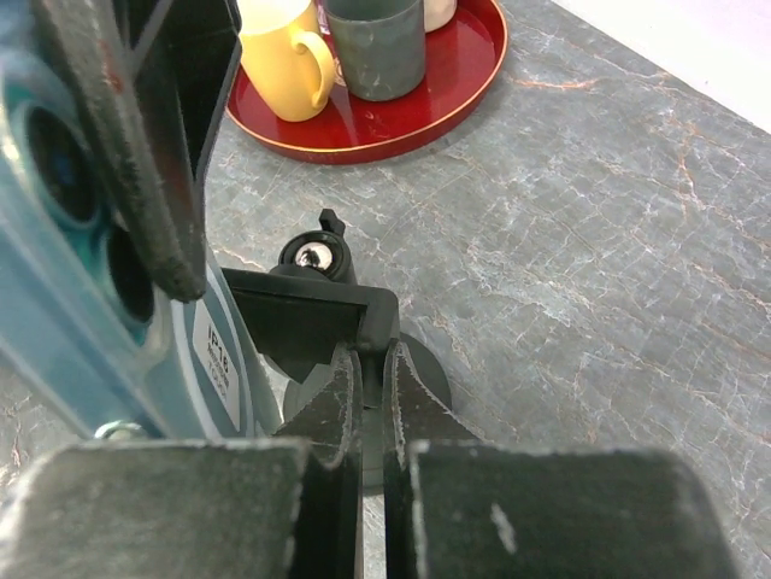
How much reach is still needed along the approach axis to get level with the red tray at x=410, y=121, in mm?
=> 334
How much do the fingers need to go left or right to get in line with the red tray at x=410, y=121, in mm? Count right as positive.
=> 30
Need depth of the grey cup at x=376, y=50 from the camera. (Unit: mm)
=> 413
Tell me how much farther the gripper must advance to line up with the yellow mug at x=280, y=62. (Unit: mm)
=> 333
remaining gripper advance to the little bracket at x=302, y=319, in mm?
=> 19
